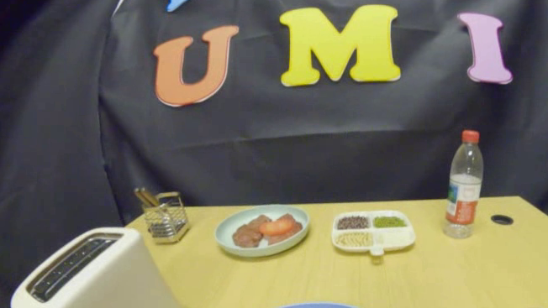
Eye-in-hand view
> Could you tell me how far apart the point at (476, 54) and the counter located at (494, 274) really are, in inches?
30.0 inches
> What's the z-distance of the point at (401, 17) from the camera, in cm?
69.5 centimeters
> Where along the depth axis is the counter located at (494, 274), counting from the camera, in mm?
275 millimeters
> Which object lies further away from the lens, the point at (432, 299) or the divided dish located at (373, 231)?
the divided dish located at (373, 231)
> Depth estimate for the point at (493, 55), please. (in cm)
61.4 centimeters
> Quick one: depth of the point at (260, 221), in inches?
23.7 inches
